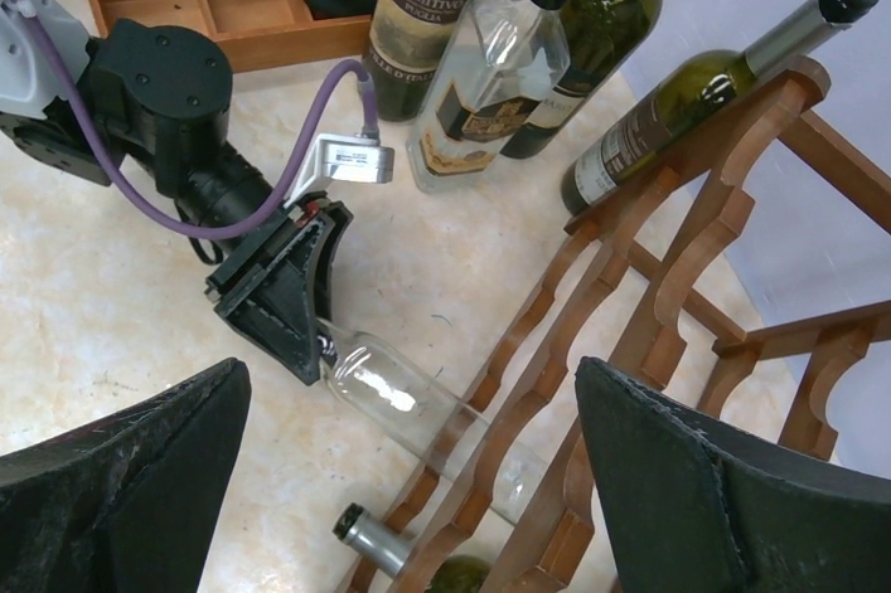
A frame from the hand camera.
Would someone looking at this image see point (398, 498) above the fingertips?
No.

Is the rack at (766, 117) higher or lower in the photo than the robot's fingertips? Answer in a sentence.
The rack at (766, 117) is higher in the photo.

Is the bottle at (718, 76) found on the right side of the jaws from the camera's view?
Yes.

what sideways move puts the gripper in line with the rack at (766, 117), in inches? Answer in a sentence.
The sideways correction needed to align the end effector with the rack at (766, 117) is 8.0in right.

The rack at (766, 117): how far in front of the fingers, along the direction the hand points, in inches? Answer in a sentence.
The remaining forward travel before the fingers are even with the rack at (766, 117) is 7.9in.

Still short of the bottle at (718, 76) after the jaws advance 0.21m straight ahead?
Yes.

